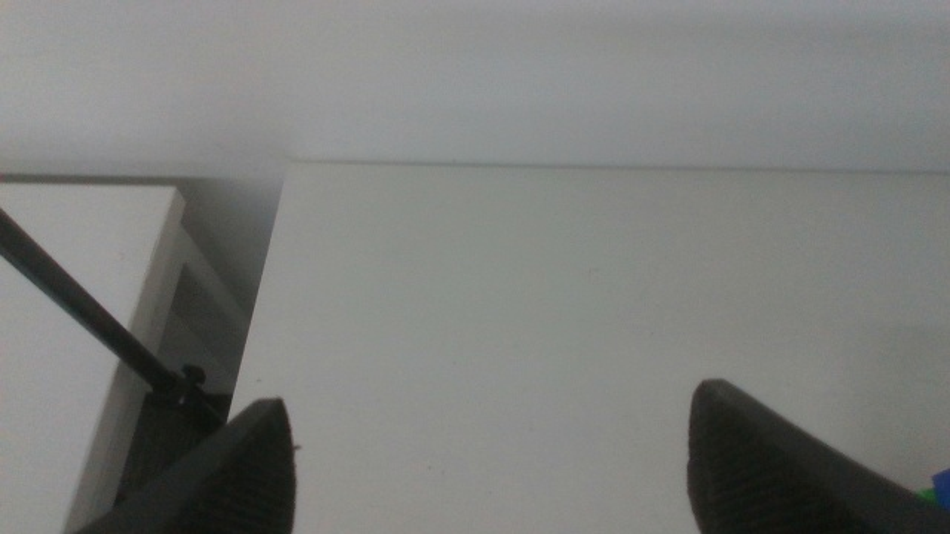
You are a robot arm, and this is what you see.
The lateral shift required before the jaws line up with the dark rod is 272 mm left.
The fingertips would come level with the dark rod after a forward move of 279 mm.
